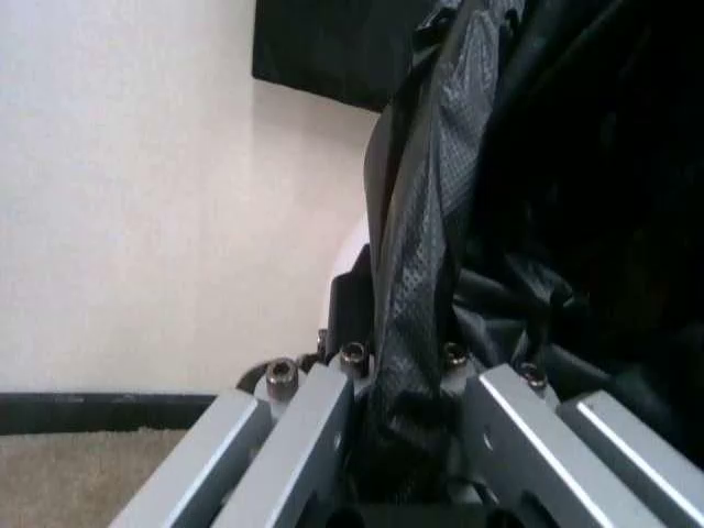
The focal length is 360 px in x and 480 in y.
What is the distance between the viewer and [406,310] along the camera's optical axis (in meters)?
0.09

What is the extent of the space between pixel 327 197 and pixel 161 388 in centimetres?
31.3

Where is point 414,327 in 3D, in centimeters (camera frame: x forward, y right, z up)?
(9.0, 1.6, -1.1)

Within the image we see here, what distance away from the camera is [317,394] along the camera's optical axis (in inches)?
3.20

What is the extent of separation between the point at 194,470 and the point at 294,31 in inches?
11.99

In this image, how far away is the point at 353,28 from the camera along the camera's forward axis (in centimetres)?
31.8

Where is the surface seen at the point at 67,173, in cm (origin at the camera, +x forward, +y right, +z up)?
(35.9, -28.5, 7.1)

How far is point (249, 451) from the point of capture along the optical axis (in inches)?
3.02

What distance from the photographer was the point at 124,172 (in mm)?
370

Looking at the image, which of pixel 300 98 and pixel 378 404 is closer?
pixel 378 404

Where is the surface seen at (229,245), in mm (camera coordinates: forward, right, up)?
(428, -144, 18)

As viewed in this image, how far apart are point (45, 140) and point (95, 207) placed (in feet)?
0.20

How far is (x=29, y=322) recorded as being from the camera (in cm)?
41.9

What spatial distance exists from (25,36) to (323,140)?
27.0 centimetres

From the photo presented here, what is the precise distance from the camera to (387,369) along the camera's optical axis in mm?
89

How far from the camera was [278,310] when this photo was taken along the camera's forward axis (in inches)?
18.98

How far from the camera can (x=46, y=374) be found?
452mm

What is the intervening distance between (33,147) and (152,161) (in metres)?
0.10

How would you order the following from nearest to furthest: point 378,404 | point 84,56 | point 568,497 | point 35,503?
point 568,497 → point 378,404 → point 84,56 → point 35,503

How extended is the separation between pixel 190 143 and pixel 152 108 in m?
0.04

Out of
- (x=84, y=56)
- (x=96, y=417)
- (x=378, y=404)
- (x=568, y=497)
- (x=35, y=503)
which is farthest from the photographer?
(x=96, y=417)

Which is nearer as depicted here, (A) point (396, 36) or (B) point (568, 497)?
(B) point (568, 497)
